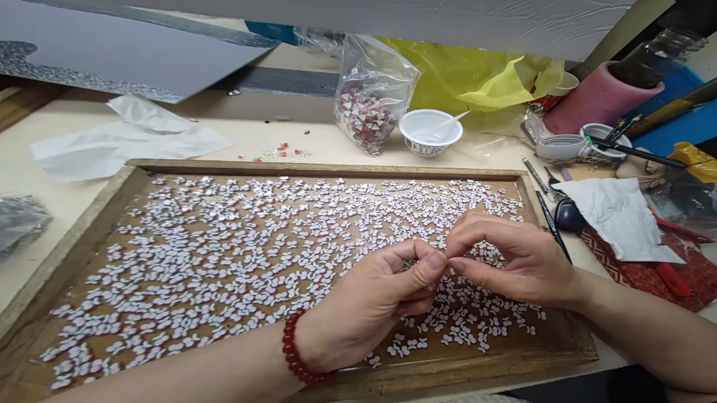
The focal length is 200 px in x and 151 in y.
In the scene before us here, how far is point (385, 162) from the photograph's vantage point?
298mm

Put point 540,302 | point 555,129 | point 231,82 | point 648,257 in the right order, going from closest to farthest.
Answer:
1. point 540,302
2. point 648,257
3. point 555,129
4. point 231,82

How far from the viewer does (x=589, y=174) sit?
0.225 meters

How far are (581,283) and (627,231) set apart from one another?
0.612 ft

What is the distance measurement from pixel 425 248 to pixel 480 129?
0.293 metres

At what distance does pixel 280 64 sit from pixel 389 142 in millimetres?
300

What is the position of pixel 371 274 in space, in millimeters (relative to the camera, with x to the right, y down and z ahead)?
(11, 72, 166)

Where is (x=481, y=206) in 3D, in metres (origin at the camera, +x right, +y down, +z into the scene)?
(0.160, 0.011, 0.241)

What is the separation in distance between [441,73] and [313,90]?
236 millimetres

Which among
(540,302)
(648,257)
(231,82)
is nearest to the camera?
(540,302)

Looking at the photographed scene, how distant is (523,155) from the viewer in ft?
0.879

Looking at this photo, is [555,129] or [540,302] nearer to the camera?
[540,302]

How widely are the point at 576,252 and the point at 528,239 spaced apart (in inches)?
7.50

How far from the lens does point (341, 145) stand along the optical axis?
32.0 cm

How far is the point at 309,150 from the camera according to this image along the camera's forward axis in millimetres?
320

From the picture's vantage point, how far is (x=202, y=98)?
0.385 meters

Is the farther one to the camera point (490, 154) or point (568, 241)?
point (490, 154)

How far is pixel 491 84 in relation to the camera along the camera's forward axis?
0.187m

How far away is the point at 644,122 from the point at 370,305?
1.648ft

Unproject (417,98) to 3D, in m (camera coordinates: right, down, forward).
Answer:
(0.091, -0.224, 0.308)

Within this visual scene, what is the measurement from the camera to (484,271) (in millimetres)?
129

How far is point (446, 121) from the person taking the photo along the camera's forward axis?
257 mm

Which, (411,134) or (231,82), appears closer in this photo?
(411,134)
